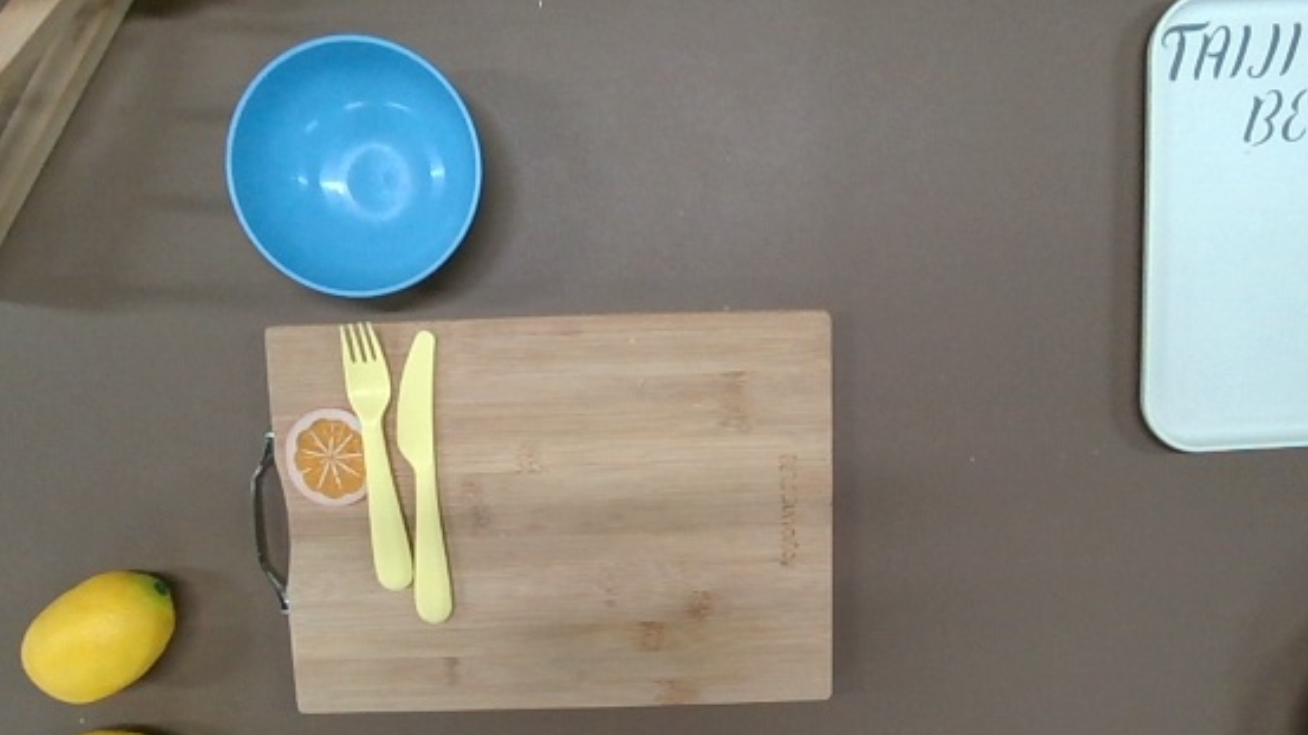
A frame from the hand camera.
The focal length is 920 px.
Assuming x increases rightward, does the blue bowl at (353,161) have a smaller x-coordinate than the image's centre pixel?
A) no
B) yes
B
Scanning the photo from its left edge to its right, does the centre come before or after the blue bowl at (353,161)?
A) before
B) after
B
